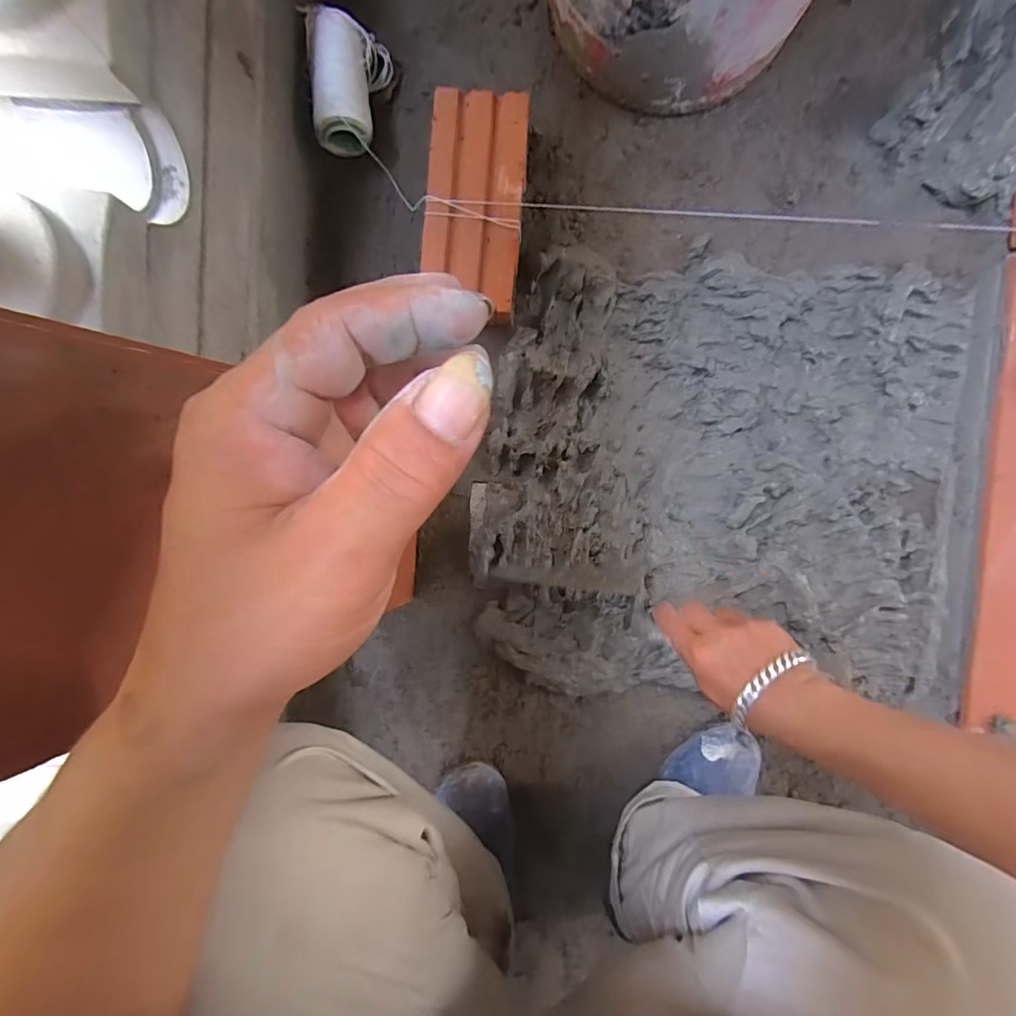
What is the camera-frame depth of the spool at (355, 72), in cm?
49.2
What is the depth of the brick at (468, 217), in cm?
49.5
